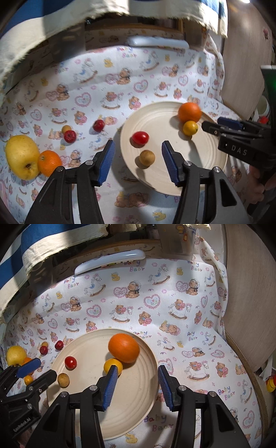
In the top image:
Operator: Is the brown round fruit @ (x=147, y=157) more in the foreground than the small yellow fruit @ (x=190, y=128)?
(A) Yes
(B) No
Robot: A
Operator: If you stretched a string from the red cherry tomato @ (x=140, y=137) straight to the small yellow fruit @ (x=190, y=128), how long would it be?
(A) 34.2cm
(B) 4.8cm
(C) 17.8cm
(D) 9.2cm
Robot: D
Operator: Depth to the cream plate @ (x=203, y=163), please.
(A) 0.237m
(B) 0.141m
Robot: B
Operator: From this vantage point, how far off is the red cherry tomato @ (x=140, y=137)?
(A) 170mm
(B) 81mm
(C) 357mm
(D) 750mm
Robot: A
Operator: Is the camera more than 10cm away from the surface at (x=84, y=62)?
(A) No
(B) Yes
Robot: B
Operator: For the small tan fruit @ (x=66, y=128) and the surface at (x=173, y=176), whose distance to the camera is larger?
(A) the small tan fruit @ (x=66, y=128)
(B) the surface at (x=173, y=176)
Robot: A
